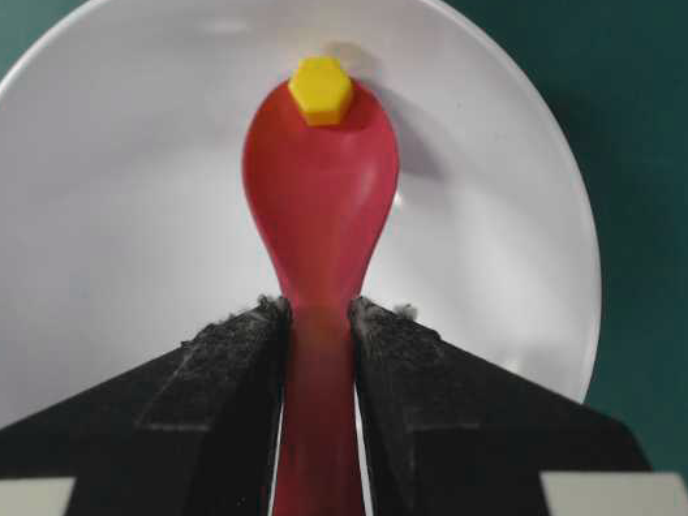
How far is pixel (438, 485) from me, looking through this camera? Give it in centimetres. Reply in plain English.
Pixel (438, 485) appears at a camera distance of 7.7cm.
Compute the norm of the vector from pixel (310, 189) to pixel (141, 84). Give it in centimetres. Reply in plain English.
As the crow flies, pixel (310, 189) to pixel (141, 84) is 5.6cm.
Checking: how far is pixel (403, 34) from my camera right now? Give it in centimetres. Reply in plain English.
Measured from the camera, pixel (403, 34) is 19.9cm away.
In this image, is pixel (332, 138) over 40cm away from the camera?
No
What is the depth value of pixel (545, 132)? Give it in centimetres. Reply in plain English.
As far as I can tell, pixel (545, 132) is 18.8cm from the camera.
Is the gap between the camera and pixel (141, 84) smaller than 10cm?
No
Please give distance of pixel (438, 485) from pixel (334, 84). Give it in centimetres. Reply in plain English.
The segment joining pixel (438, 485) and pixel (334, 84) has a length of 13.4cm.
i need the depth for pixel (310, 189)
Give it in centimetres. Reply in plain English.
Pixel (310, 189) sits 19.1cm from the camera.
